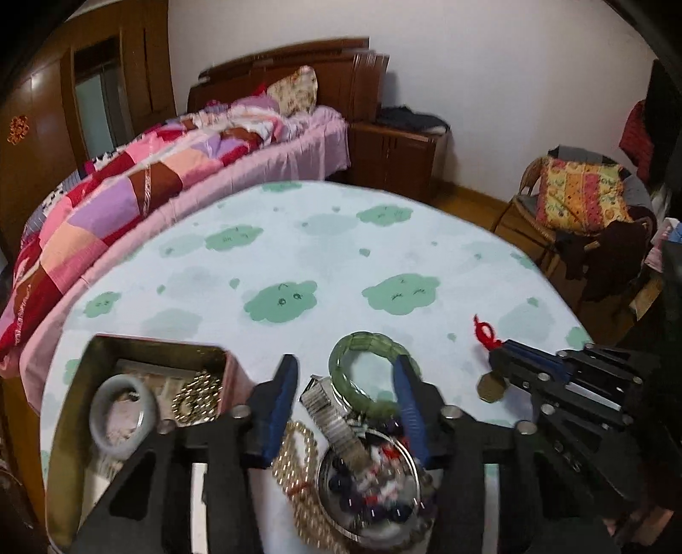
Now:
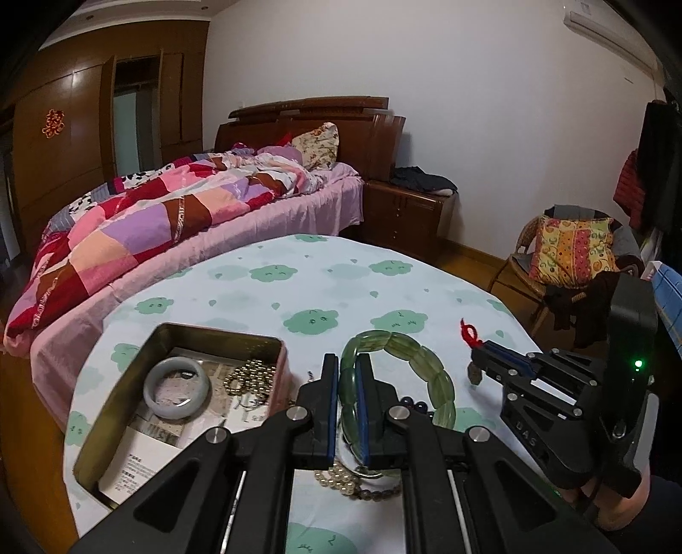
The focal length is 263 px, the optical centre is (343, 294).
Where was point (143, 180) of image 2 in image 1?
[112, 157]
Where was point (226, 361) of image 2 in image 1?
[174, 373]
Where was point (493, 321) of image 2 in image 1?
[523, 284]
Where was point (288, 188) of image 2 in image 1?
[264, 138]
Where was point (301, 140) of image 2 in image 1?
[276, 88]
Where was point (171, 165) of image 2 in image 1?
[142, 136]
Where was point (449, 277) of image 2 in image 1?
[459, 223]
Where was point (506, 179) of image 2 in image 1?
[502, 117]
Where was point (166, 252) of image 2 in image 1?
[136, 228]
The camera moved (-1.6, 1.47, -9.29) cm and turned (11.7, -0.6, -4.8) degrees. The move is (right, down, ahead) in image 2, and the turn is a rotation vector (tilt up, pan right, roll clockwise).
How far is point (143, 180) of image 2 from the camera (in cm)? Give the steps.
In image 1: (112, 157)
Lens distortion: too large to triangulate
Depth by eye ≈ 139.2 cm
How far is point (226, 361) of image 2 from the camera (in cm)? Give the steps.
In image 1: (174, 373)
Lens distortion: too large to triangulate
Depth by eye ≈ 25.1 cm
